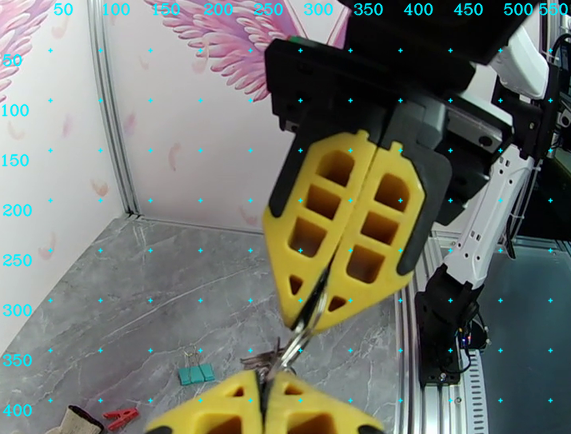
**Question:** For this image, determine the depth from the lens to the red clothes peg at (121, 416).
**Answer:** 37.0 cm.

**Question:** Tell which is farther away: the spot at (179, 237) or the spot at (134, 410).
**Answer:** The spot at (179, 237).

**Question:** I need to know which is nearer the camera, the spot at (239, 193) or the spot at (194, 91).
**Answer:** The spot at (194, 91).

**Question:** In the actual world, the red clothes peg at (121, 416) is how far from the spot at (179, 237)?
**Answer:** 45.9 cm.

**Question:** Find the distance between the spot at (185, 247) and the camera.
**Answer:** 73.0 cm.

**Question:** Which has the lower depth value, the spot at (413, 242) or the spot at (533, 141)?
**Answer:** The spot at (413, 242).

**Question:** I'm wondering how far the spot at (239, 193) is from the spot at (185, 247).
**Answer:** 19.0 cm.

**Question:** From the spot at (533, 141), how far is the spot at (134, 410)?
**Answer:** 64.0 cm.

